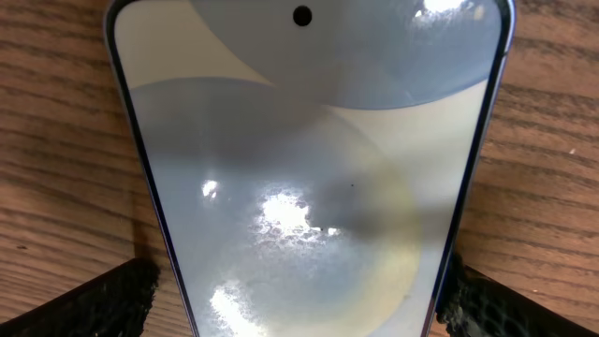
Q1. Distance of the phone at (x=309, y=178) from camera < 50mm? Yes or no?
A1. No.

Q2. The surface at (x=428, y=285) or the surface at (x=77, y=13): which one is nearer the camera?
A2. The surface at (x=77, y=13).

Q3. Please report the distance between the lens and the surface at (x=512, y=59). Measure in mm. A rough figure will do.
A3. 65mm.

